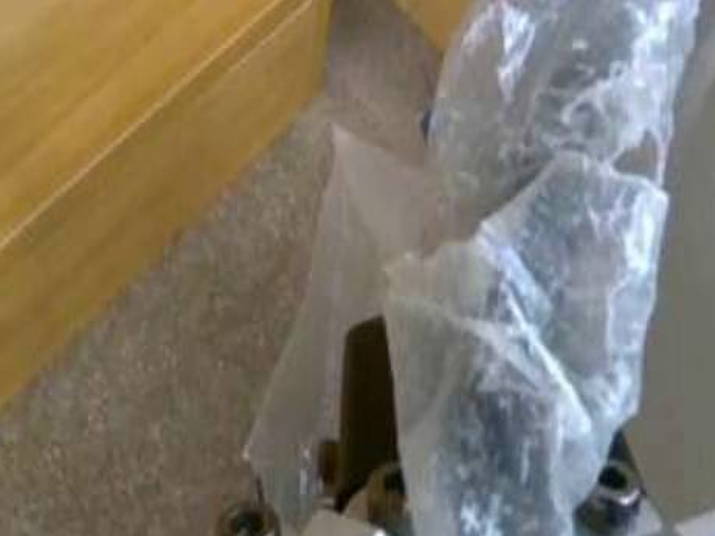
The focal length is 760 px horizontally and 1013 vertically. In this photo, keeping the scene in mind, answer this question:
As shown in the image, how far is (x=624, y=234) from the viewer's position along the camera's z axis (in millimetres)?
103

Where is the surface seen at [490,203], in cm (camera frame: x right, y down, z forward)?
(2.0, -0.7, 11.0)

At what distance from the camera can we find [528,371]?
0.096m

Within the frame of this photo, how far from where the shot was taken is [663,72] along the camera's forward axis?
11.3 centimetres

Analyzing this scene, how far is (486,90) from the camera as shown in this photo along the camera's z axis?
4.53 inches

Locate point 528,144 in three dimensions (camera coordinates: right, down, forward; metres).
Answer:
(0.025, -0.013, 0.110)

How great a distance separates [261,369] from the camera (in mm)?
387

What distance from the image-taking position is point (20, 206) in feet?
0.994

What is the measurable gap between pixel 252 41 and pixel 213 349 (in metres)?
0.117

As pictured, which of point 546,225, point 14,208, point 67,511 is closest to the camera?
point 546,225

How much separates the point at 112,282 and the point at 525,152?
0.998ft

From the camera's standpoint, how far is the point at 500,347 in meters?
0.096

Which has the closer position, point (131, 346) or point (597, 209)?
point (597, 209)

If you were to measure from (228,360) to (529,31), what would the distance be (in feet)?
0.960

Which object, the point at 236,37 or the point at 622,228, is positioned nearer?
the point at 622,228

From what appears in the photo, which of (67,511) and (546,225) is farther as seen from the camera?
(67,511)

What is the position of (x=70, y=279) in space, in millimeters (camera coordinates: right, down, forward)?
(-129, 4, 345)

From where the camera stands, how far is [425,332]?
0.333 feet

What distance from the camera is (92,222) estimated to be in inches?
13.23

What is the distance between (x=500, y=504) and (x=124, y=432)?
300 mm

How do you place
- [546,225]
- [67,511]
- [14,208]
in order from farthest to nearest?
[67,511] → [14,208] → [546,225]

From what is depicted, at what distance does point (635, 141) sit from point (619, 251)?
0.047 ft
